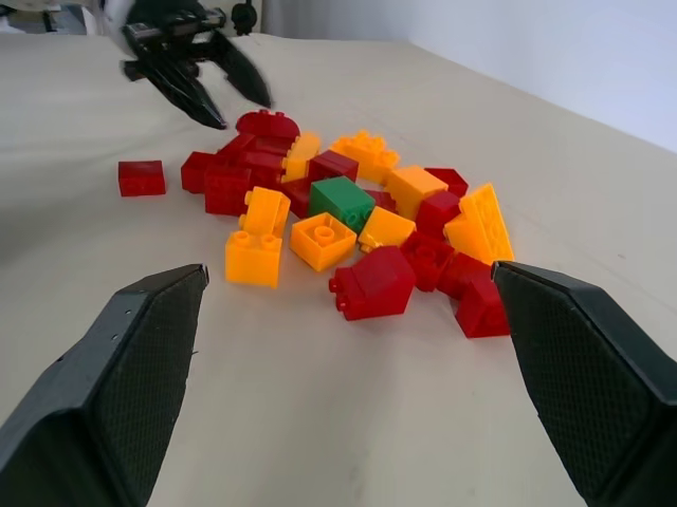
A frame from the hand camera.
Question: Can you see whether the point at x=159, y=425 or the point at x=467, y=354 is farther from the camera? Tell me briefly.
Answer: The point at x=467, y=354 sits farther back.

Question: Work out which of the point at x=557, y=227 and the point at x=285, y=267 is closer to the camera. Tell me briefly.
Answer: The point at x=285, y=267 is closer.

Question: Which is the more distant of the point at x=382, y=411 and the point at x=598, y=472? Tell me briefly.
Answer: The point at x=382, y=411, by depth.

